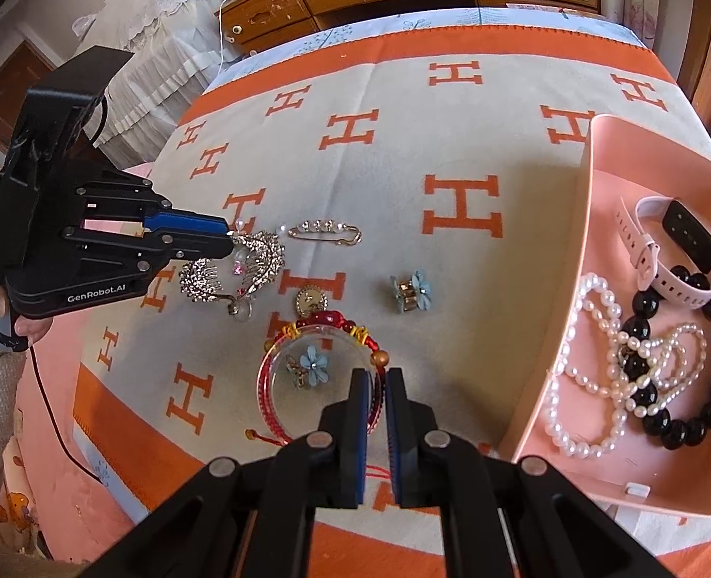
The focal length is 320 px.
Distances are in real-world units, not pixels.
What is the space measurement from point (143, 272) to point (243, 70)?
1.437 ft

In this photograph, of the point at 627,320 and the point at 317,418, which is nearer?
the point at 627,320

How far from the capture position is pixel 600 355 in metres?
0.11

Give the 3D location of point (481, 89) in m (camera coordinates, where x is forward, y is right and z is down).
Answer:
(0.199, 0.097, -0.159)

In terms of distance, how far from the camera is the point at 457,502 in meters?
0.05

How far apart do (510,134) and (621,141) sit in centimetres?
7.9

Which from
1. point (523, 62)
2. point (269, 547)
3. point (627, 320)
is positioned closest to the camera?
point (269, 547)

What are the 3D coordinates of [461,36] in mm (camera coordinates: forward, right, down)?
(239, 105, -267)

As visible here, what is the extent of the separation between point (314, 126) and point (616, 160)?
0.23 metres

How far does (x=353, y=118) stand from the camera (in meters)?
0.23

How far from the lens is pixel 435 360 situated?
0.478 feet

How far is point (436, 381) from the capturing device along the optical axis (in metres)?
0.14

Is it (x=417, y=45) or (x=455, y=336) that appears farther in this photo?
(x=417, y=45)

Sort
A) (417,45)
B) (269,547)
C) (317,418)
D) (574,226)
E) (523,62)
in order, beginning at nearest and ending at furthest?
(269,547) < (574,226) < (317,418) < (523,62) < (417,45)

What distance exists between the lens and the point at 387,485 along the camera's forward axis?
0.13m

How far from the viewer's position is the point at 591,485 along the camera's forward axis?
0.09 metres

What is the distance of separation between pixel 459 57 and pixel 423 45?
5.0 cm

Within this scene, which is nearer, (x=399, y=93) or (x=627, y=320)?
(x=627, y=320)

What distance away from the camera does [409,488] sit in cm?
6.5

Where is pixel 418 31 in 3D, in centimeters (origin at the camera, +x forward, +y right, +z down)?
(26.6, 6.6, -29.4)

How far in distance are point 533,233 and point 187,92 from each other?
1422mm

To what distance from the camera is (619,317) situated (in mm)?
113

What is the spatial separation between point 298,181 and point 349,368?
145 mm
